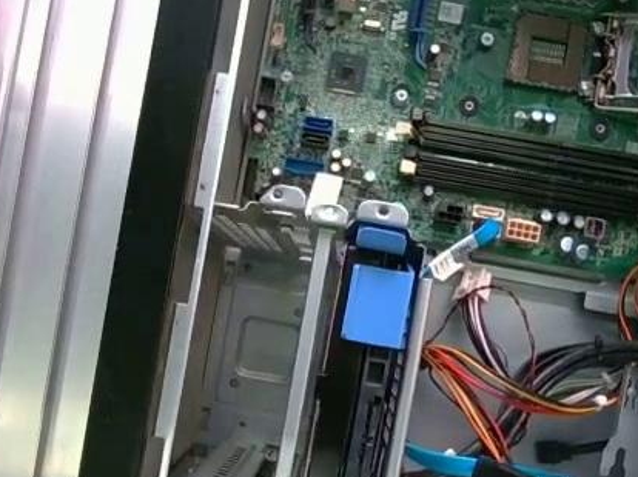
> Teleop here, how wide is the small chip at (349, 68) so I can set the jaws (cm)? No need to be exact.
Approx. 2 centimetres
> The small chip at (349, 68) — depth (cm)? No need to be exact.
Approx. 34 centimetres
